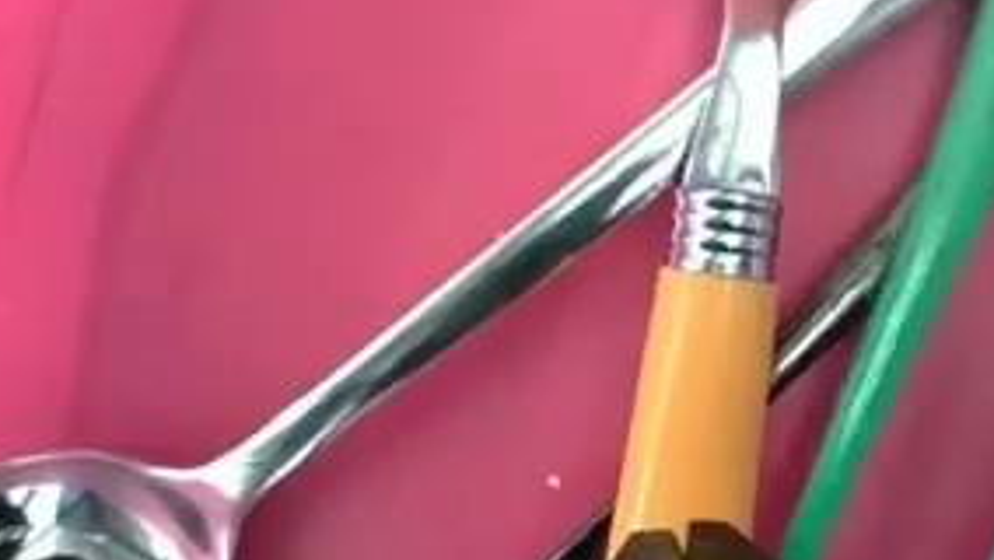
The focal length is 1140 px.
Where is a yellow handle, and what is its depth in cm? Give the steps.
Position in the image: (705, 369)
Opposite edges: (635, 413), (760, 429)
Size in the image = √((760 − 635)² + (429 − 413)²) = 126 px
Real size ≈ 1.3 cm
Distance = focal length × real size / size in the image = 1140 × 1.3 / 126 = 11.8 cm
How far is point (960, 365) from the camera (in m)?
0.130
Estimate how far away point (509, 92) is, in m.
0.132
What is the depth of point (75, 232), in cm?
13.6
